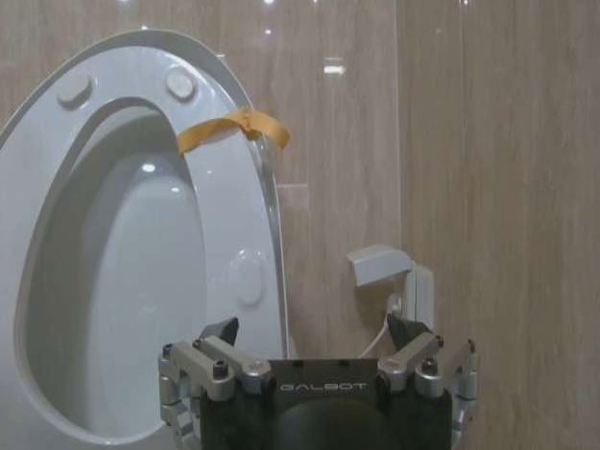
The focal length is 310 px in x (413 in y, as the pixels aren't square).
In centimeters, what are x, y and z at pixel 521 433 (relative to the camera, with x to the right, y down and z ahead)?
(26.1, 18.4, 35.6)

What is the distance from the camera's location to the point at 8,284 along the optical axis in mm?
316

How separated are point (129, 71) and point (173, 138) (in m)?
0.070

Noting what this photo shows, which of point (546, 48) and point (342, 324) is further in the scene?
point (342, 324)

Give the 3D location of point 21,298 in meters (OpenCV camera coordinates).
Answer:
(-0.290, 0.058, 0.321)

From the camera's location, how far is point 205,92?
13.94 inches

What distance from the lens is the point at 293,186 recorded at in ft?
2.228

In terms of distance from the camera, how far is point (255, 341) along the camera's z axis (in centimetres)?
31.7

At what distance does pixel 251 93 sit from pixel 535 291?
22.48 inches

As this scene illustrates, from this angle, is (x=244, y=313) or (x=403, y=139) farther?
(x=403, y=139)

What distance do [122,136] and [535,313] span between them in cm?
49.8

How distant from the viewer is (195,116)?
0.347 meters

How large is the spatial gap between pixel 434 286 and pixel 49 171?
57.2cm

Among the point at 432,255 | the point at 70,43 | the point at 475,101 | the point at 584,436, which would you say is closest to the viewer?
the point at 584,436

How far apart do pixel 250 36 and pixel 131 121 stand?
38.8 cm

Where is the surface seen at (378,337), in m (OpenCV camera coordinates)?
(0.168, 0.180, 0.654)

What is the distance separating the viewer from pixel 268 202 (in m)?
0.352

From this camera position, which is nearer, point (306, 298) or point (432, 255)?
point (432, 255)

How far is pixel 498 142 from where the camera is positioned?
0.386 meters

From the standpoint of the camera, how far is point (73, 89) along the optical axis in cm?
34.5

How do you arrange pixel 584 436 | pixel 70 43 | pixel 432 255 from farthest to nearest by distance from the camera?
pixel 70 43
pixel 432 255
pixel 584 436

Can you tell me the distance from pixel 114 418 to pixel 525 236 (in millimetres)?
502

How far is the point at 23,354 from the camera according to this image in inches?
12.34
